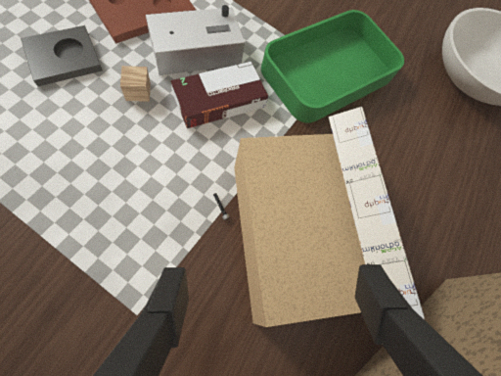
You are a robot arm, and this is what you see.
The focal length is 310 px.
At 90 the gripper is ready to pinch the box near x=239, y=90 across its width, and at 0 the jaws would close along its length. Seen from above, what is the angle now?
22 degrees
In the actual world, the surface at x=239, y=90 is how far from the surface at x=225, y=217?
126 millimeters
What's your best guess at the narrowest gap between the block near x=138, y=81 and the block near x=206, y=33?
12 millimeters
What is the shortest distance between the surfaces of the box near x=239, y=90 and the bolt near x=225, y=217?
73 millimeters
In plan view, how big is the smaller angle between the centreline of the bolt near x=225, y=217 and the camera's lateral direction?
63 degrees
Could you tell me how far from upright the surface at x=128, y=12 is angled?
90 degrees
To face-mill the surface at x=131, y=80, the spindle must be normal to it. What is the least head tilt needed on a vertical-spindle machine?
2 degrees
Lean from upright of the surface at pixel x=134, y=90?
2 degrees
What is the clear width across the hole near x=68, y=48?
27 millimeters
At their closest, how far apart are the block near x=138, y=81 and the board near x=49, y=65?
27 millimeters
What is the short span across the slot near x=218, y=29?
9 millimeters
